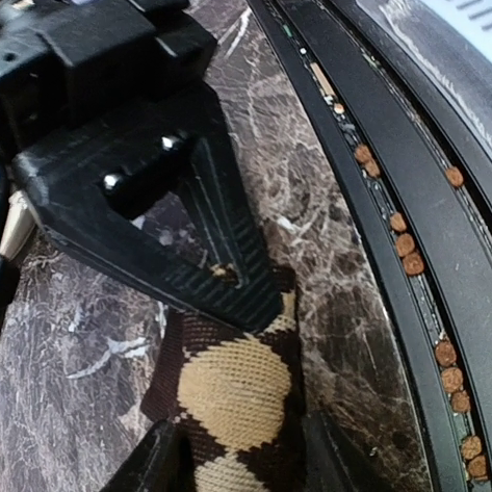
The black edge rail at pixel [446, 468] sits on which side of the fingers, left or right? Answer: right
